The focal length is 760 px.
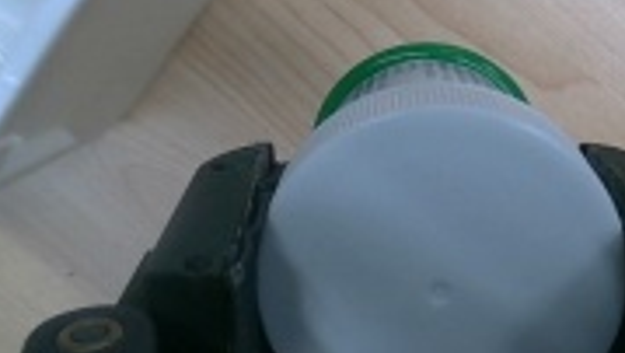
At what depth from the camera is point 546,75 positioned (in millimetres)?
248

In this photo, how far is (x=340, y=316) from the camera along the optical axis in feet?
0.278

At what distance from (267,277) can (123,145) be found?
0.204 meters

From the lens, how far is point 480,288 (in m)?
0.082

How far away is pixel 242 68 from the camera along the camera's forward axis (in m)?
0.264

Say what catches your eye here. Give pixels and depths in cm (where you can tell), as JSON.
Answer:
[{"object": "small white bottle", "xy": [441, 277], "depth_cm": 8.2}, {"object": "green cap", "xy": [347, 85]}]

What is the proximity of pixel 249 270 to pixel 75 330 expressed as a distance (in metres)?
0.018

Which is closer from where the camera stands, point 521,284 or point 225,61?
point 521,284

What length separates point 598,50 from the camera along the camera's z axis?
244 mm

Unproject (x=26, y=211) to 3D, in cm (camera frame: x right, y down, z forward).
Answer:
(-10.6, 1.3, 29.1)

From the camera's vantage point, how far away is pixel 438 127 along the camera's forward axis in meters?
0.078

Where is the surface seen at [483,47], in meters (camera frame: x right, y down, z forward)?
(0.057, -0.043, 0.250)

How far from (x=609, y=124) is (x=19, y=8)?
0.206 meters

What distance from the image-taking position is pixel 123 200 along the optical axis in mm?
283

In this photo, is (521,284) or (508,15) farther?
(508,15)

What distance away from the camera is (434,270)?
8.2 cm

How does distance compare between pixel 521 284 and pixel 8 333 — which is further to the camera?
pixel 8 333

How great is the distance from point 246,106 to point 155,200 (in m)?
0.050
